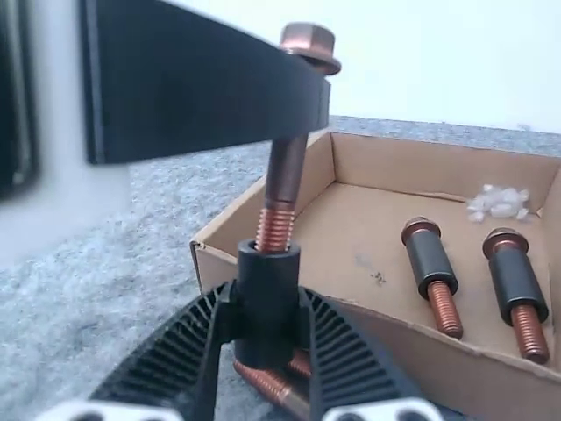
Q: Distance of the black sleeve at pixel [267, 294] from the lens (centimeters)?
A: 10.9 centimeters
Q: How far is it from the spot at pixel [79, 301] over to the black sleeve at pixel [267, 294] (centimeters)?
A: 15.0 centimeters
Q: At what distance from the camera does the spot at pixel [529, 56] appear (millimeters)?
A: 344 millimeters
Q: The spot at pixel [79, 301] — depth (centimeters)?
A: 21.2 centimeters
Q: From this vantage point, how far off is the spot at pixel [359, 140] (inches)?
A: 10.9 inches
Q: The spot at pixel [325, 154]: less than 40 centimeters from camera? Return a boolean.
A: True
